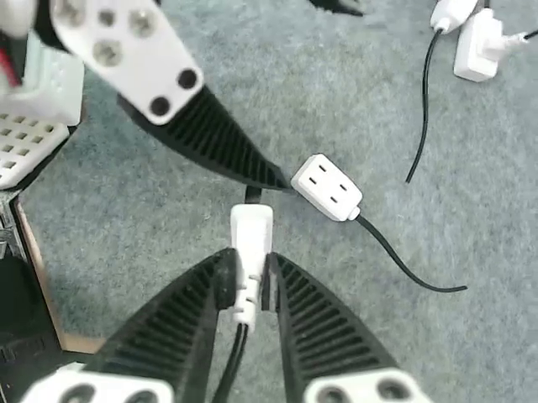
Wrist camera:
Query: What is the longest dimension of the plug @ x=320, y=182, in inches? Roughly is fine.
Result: 2 in
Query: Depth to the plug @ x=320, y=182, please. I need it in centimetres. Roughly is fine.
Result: 28 cm
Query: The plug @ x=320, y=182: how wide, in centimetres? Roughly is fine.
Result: 3 cm
